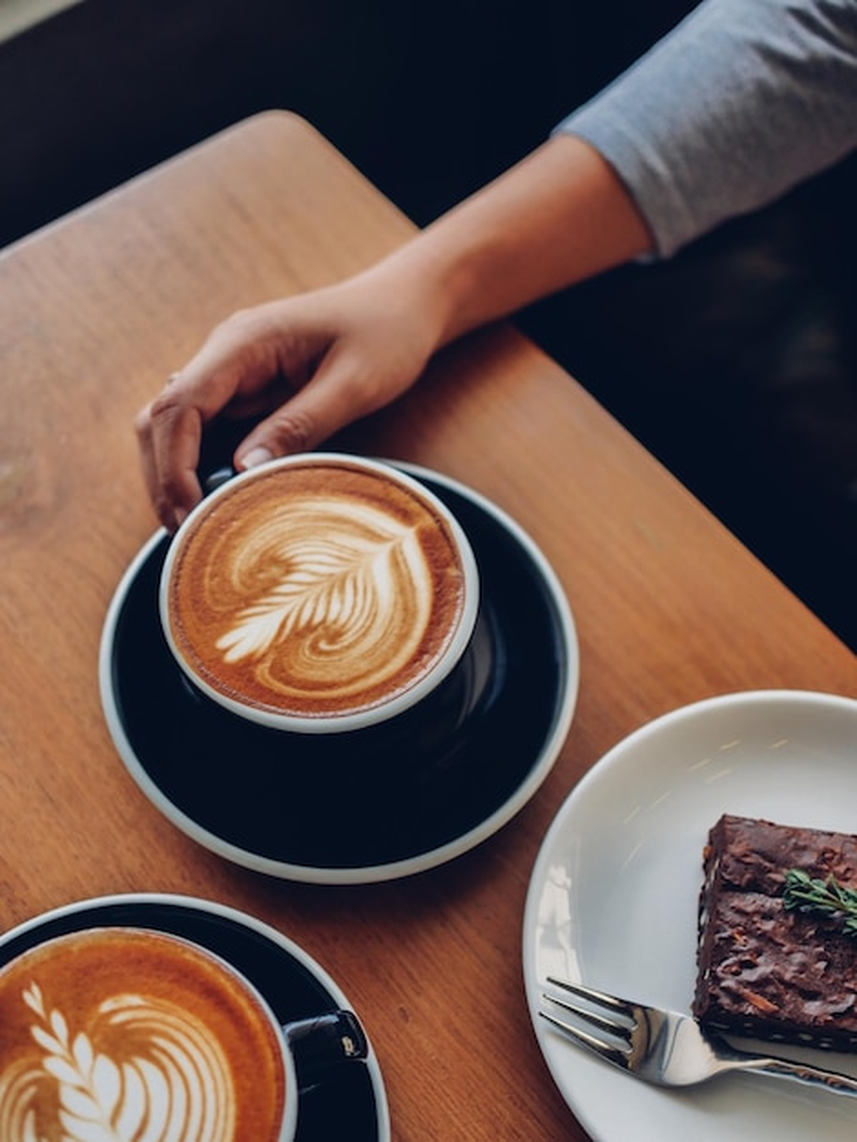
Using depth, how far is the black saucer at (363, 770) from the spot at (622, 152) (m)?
It comes to 0.281 m.

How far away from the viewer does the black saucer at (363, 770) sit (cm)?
Approximately 57.3 cm.

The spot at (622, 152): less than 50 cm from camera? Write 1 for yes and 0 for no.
0

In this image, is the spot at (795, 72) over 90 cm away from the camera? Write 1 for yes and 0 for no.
0

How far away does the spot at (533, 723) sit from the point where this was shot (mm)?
I'd say 583 mm.

